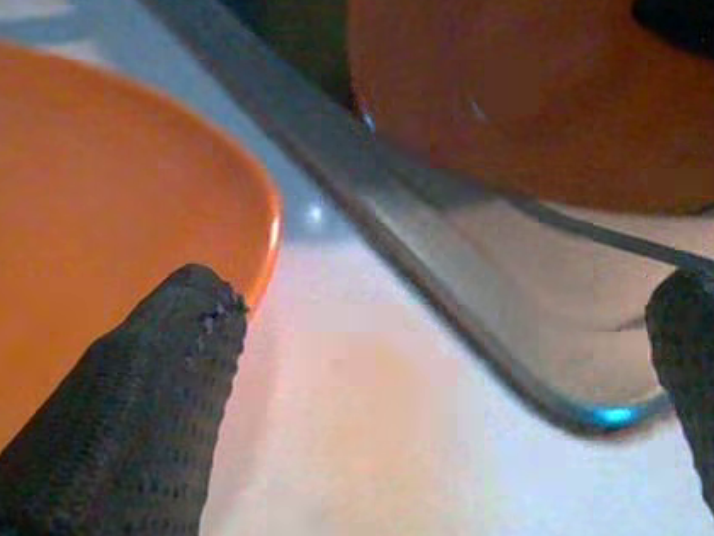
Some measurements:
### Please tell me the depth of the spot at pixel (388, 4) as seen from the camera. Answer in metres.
0.279 metres.

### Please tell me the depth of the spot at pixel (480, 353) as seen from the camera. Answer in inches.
7.0 inches.

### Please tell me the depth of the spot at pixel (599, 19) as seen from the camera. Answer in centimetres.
27.6 centimetres.

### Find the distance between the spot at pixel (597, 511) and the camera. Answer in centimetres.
14.8 centimetres.

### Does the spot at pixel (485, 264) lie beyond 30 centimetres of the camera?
No.

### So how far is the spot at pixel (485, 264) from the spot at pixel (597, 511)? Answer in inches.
3.0 inches.

